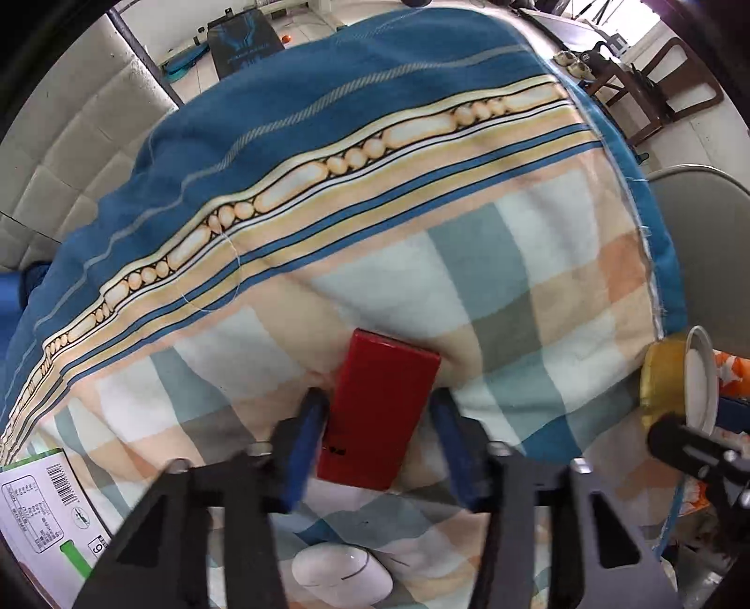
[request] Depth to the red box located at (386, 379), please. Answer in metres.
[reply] The red box located at (386, 379) sits about 0.101m away.
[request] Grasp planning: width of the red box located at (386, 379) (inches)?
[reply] Around 1.3in, I'd say.
